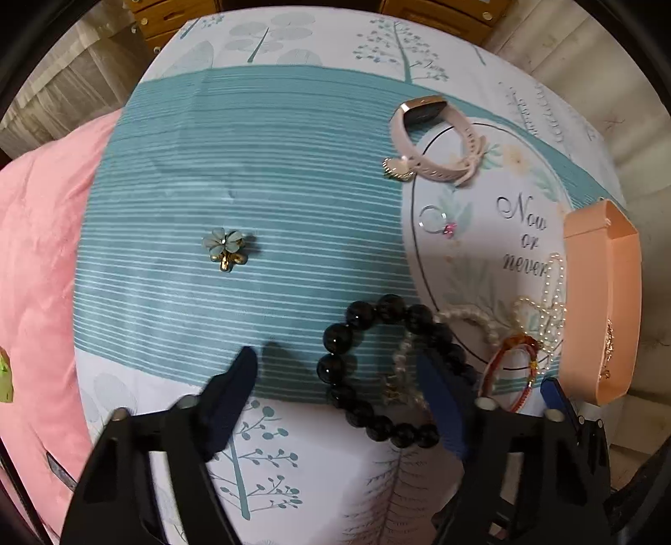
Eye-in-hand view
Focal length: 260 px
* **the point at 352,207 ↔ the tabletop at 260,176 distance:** 0.056 metres
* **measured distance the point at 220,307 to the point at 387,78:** 0.201 metres
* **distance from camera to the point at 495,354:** 0.134 metres
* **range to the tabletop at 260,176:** 0.135 metres
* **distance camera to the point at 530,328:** 0.147 metres
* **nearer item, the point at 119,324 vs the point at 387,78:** The point at 119,324
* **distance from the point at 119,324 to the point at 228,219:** 0.100 metres
